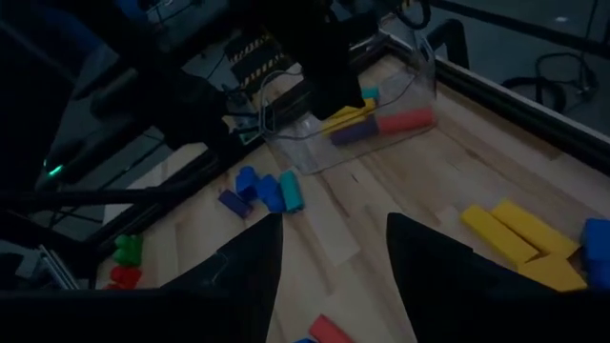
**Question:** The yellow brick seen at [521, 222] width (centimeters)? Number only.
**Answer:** 2.5

